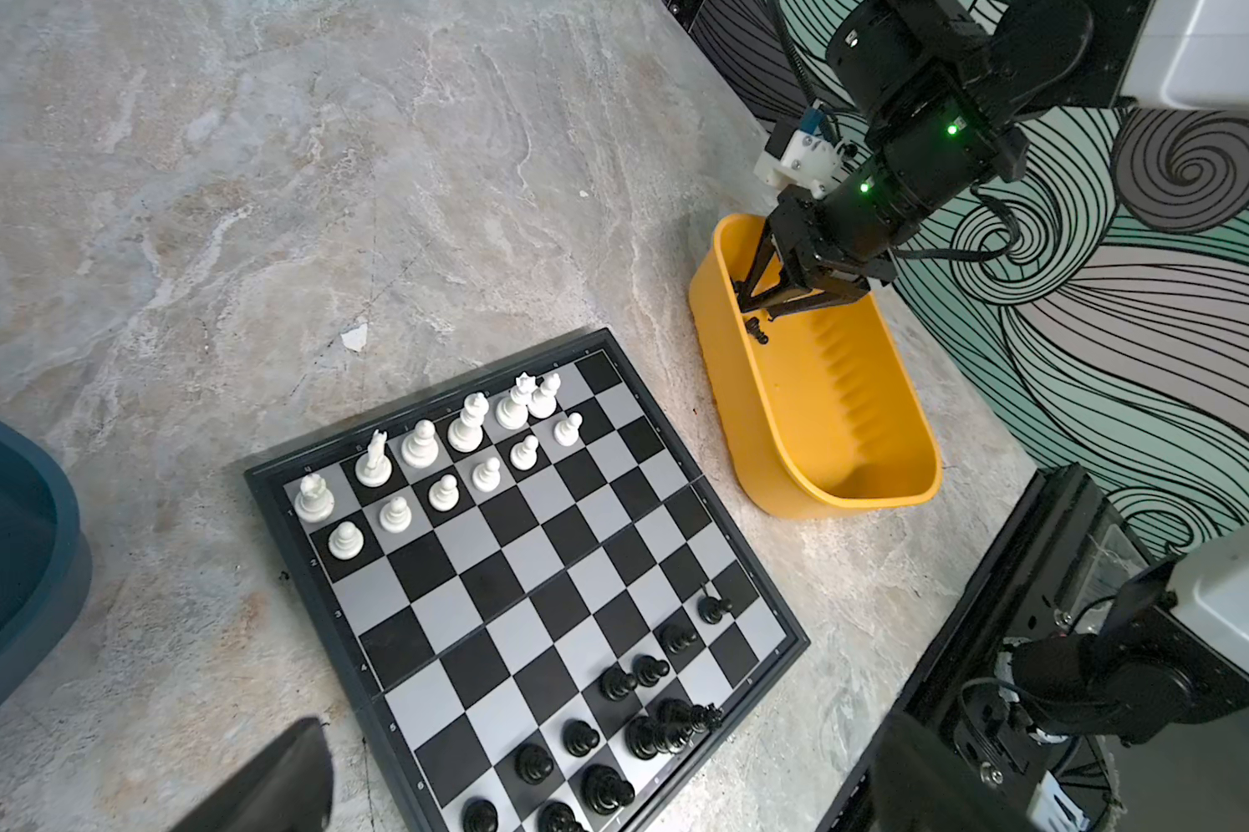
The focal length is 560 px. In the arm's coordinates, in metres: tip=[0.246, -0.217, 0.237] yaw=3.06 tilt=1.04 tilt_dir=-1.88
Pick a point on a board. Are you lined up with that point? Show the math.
Board: pixel (476, 620)
Where the gripper would land if lowered straight down: (427, 760)
Gap right in the image ≈ 0.016 m
Gap up in the image ≈ 0.060 m
Image right, in the arm's axes = (cos(yaw), sin(yaw)) = (cos(3.06), sin(3.06)) = (-0.997, 0.082)
Image up, in the arm's axes = (-sin(yaw), cos(yaw)) = (-0.082, -0.997)
Move = gap right * image right + gap up * image up = 0.016 * (-0.997, 0.082) + 0.060 * (-0.082, -0.997) = (-0.021, -0.059) m
New position = tip + move = (0.246, -0.217) + (-0.021, -0.059) = (0.225, -0.276) m
Distance to move = sqrt((-0.021)^2 + (-0.059)^2) = 0.063 m
Lined up (within 0.02 m)? 0.063 >= 0.02, so no
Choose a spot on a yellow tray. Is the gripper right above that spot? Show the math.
Yellow tray: pixel (827, 432)
Where the gripper would land if lowered straight down: (427, 760)
Gap right in the image ≈ 0.310 m
Gap up in the image ≈ 0.234 m
Image right, in the arm's axes = (cos(yaw), sin(yaw)) = (cos(3.06), sin(3.06)) = (-0.997, 0.082)
Image up, in the arm's axes = (-sin(yaw), cos(yaw)) = (-0.082, -0.997)
Move = gap right * image right + gap up * image up = 0.310 * (-0.997, 0.082) + 0.234 * (-0.082, -0.997) = (-0.328, -0.208) m
New position = tip + move = (0.246, -0.217) + (-0.328, -0.208) = (-0.082, -0.425) m
Distance to move = sqrt((-0.328)^2 + (-0.208)^2) = 0.388 m
Lined up (within 0.02 m)? 0.388 >= 0.02, so no
